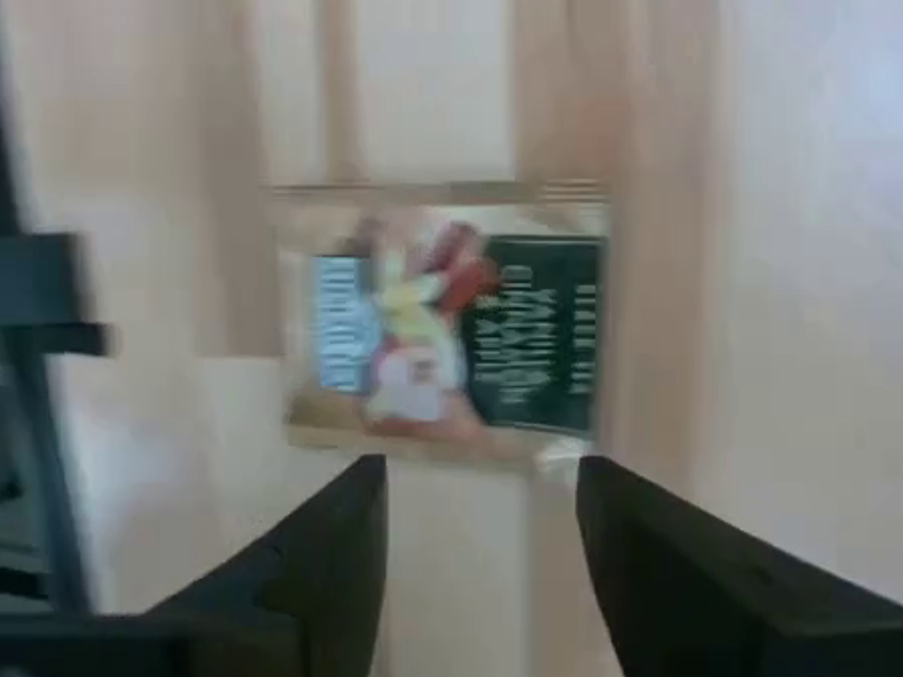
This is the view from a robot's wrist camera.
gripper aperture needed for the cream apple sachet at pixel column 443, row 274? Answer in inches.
I'd say 3.0in.
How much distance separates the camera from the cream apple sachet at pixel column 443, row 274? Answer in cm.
It's about 14.3cm away.
